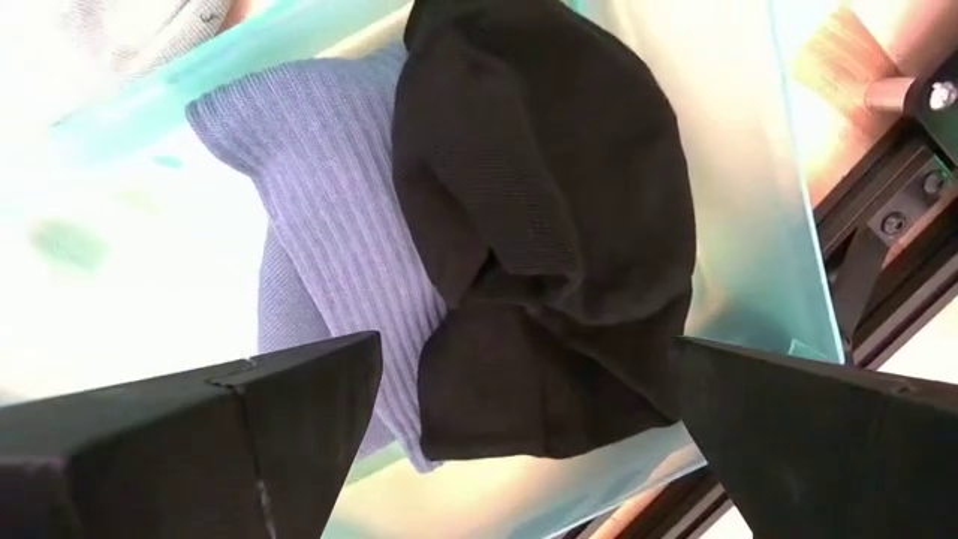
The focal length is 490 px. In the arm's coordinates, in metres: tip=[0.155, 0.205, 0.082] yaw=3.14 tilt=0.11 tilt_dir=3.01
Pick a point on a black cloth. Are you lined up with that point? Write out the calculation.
Black cloth: at (541, 171)
Where the gripper would land: (502, 286)
Offset right in the image ≈ 0.010 m
Offset up in the image ≈ 0.034 m
Image right, in the arm's axes = (cos(yaw), sin(yaw)) = (cos(3.14), sin(3.14)) = (-1.000, 0.002)
Image up, in the arm's axes = (-sin(yaw), cos(yaw)) = (-0.002, -1.000)
Move = offset right × image right + offset up × image up = 0.010 × (-1.000, 0.002) + 0.034 × (-0.002, -1.000) = (-0.010, -0.034) m
Target = tip + move = (0.155, 0.205) + (-0.010, -0.034) = (0.145, 0.171) m
Length of the move = √((-0.010)² + (-0.034)²) = 0.035 m
Lined up (within 0.02 m)? 0.035 ≥ 0.02, so no
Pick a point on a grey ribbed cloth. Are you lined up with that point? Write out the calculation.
Grey ribbed cloth: at (294, 125)
Where the gripper would land: (502, 286)
Offset right in the image ≈ -0.059 m
Offset up in the image ≈ 0.046 m
Image right, in the arm's axes = (cos(yaw), sin(yaw)) = (cos(3.14), sin(3.14)) = (-1.000, 0.002)
Image up, in the arm's axes = (-sin(yaw), cos(yaw)) = (-0.002, -1.000)
Move = offset right × image right + offset up × image up = -0.059 × (-1.000, 0.002) + 0.046 × (-0.002, -1.000) = (0.059, -0.046) m
Target = tip + move = (0.155, 0.205) + (0.059, -0.046) = (0.214, 0.159) m
Length of the move = √(0.059² + (-0.046)²) = 0.075 m
Lined up (within 0.02 m)? 0.075 ≥ 0.02, so no
